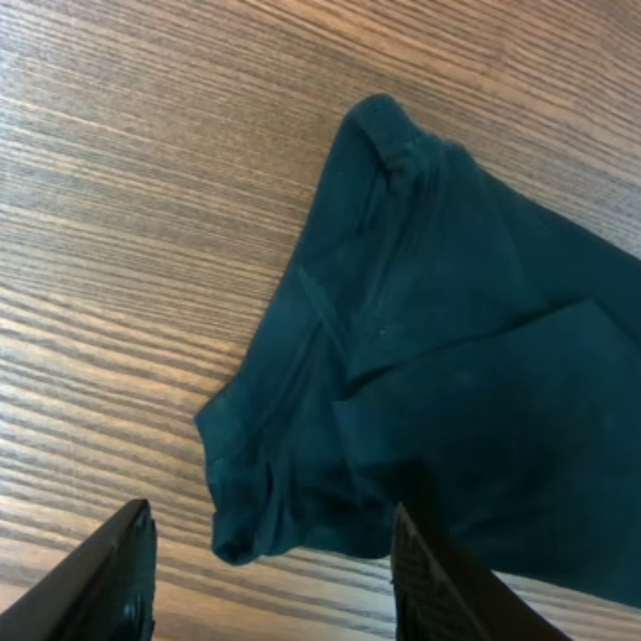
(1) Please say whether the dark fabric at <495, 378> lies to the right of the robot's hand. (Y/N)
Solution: Y.
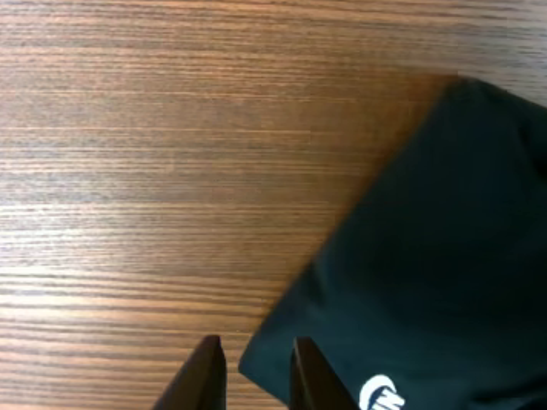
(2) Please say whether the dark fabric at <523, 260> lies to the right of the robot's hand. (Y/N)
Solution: Y.
